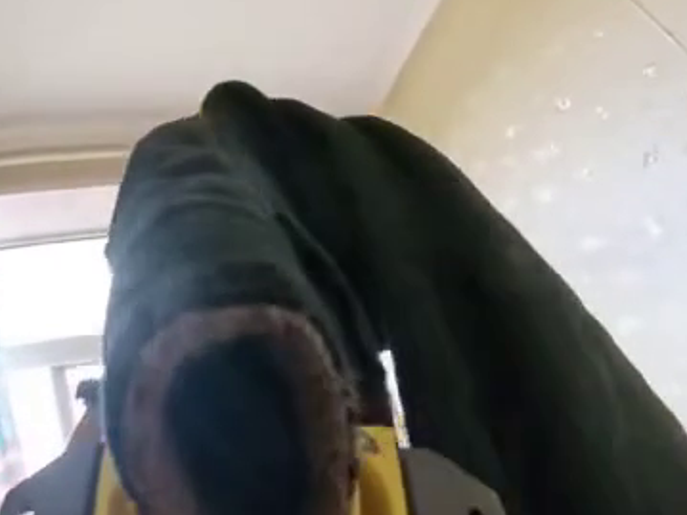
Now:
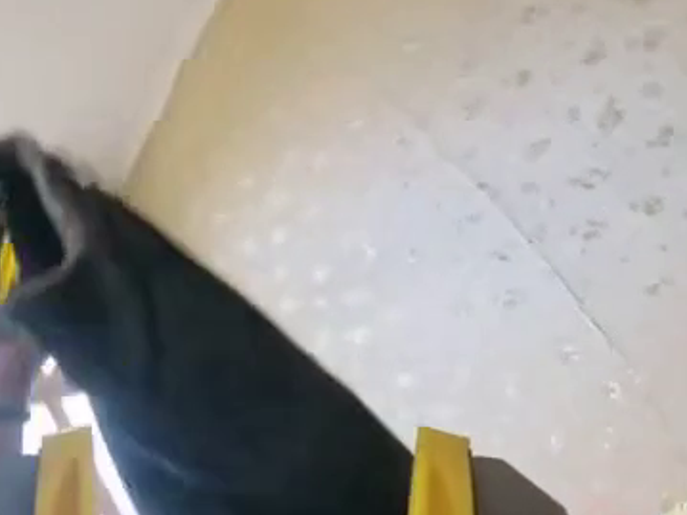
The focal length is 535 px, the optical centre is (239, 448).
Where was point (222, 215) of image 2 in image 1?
[483, 162]
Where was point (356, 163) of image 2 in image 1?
[642, 122]
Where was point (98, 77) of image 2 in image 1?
[350, 3]
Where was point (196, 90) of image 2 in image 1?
[458, 25]
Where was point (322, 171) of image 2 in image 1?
[601, 126]
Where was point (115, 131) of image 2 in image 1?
[367, 63]
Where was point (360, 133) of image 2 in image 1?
[648, 87]
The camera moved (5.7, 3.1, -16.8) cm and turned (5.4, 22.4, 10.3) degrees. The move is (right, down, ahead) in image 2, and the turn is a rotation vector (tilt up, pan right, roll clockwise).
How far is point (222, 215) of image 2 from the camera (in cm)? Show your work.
In image 1: (483, 162)
Lens distortion: too large to triangulate
Depth ~ 229.1 cm
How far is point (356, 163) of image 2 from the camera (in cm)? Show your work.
In image 1: (642, 122)
Lens distortion: too large to triangulate
Depth ~ 172.2 cm
